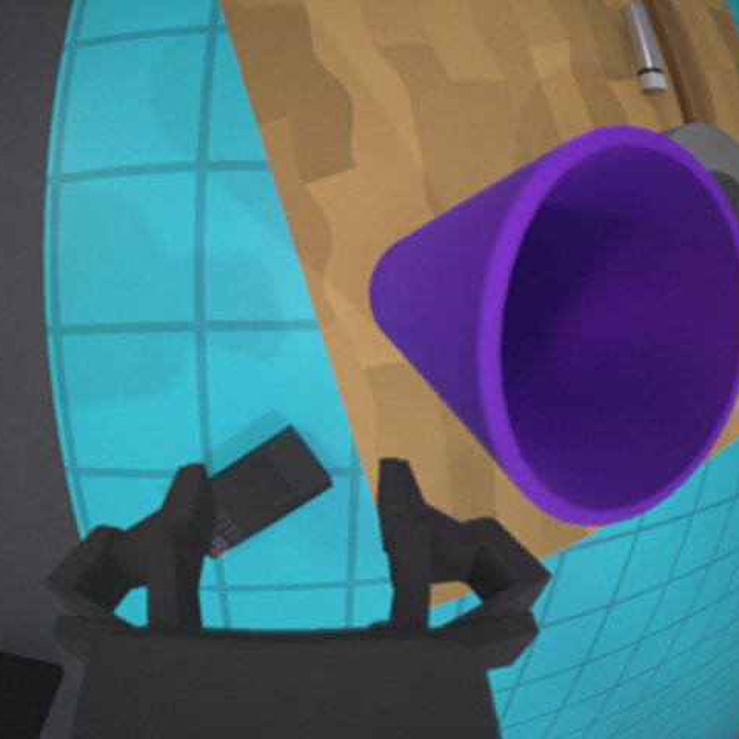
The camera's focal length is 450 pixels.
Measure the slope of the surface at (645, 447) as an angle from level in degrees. around 85 deg
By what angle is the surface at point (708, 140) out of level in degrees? around 0 deg
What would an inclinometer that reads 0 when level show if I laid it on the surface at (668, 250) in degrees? around 85 deg
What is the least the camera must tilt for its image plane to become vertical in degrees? around 73 deg
